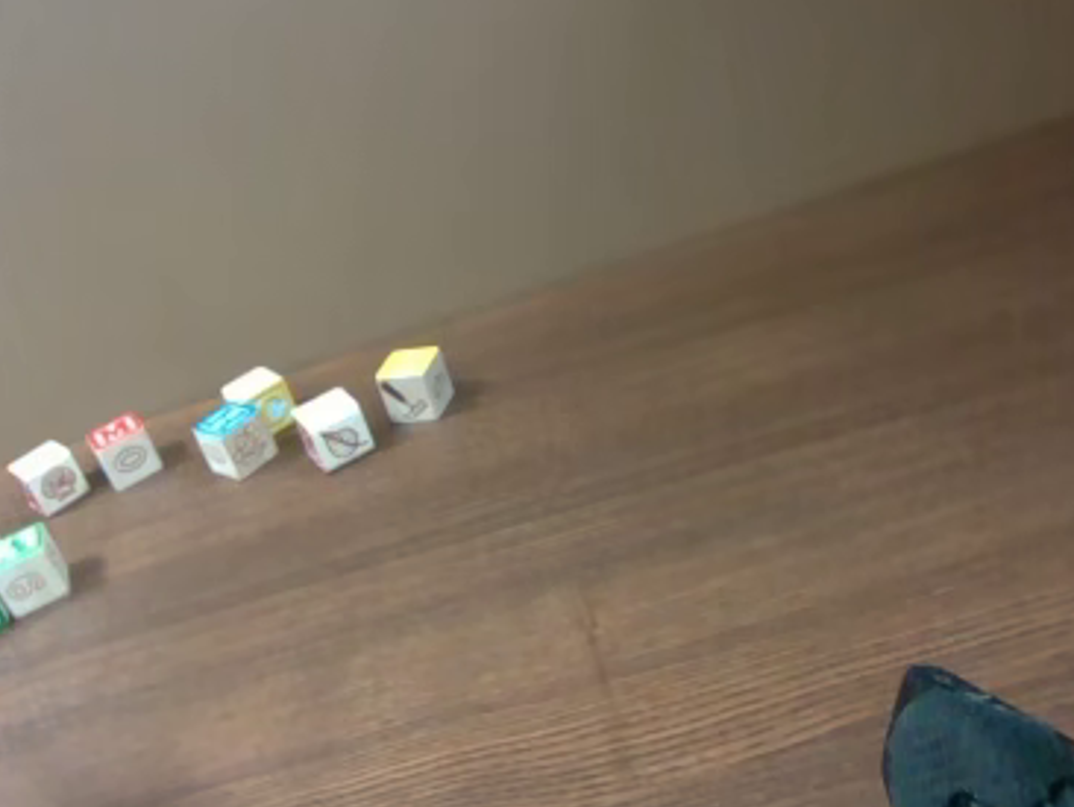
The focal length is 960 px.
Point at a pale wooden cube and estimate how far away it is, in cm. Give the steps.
Position in the image: (335, 435)
Opposite edges: (317, 396), (350, 462)
Span in the image = sqrt((350 - 317)^2 + (462 - 396)^2) = 74 px
Real span: about 4.0 cm
Depth = focal length * real span / span in the image = 960 * 4.0 / 74 = 51.9 cm
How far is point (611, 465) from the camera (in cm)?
43.9
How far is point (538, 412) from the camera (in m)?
0.50
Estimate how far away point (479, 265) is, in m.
0.63
